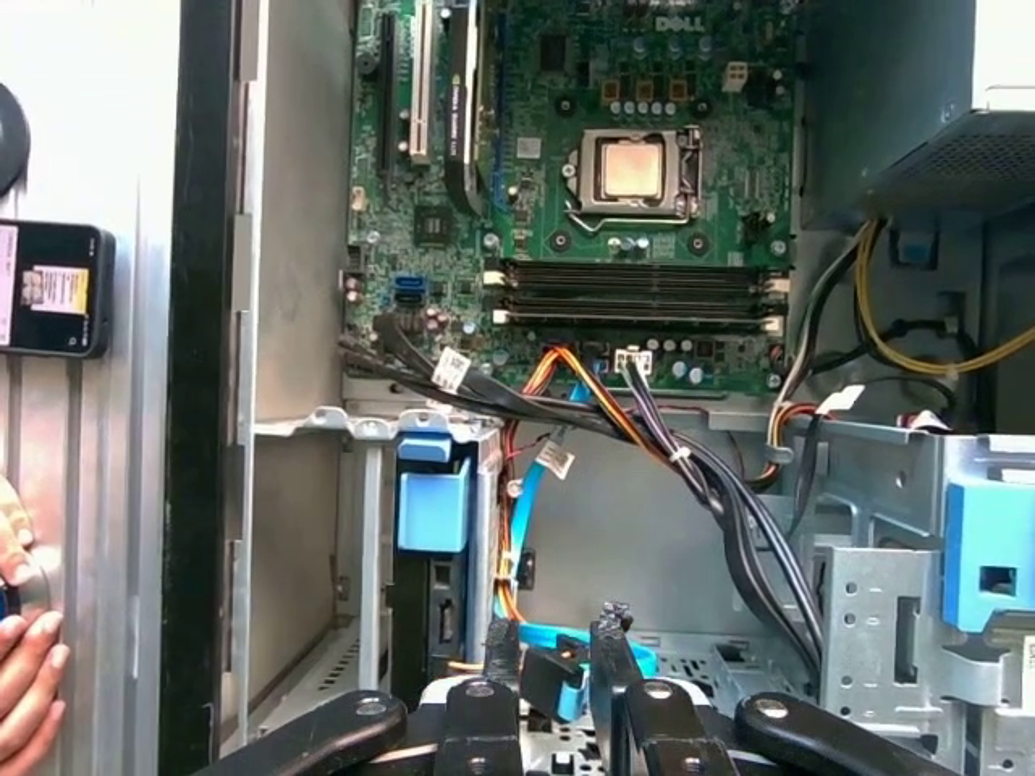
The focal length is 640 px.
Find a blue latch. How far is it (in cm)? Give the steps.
Pixel: (990, 521)
Endpoints: (988, 482), (988, 619)
Size in the image = 619 - 482 = 137 px
Actual size ≈ 4.2 cm
Distance = focal length × actual size / size in the image = 640 × 4.2 / 137 = 19.6 cm
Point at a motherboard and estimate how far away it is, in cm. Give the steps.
Pixel: (570, 165)
Endpoints: (352, 187), (790, 198)
Size in the image = √((790 - 352)² + (198 - 187)²) = 438 px
Actual size ≈ 24.2 cm
Distance = focal length × actual size / size in the image = 640 × 24.2 / 438 = 35.4 cm
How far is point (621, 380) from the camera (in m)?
0.34
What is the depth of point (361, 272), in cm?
35.2
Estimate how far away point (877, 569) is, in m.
0.20
